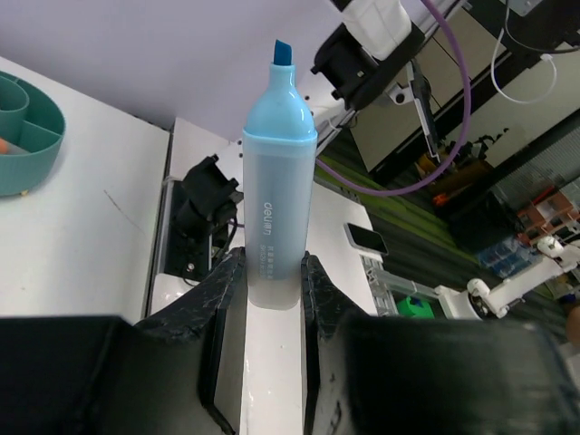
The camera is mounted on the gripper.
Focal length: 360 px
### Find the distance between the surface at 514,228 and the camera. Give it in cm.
It's 384.3 centimeters away.

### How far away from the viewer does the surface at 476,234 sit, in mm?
3998 millimeters, roughly.

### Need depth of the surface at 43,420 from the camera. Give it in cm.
The surface at 43,420 sits about 3.0 centimeters away.

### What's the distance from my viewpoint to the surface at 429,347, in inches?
I'd say 1.3 inches.

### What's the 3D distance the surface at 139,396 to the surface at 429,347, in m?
It comes to 0.038 meters.

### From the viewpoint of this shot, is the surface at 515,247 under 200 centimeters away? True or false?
false

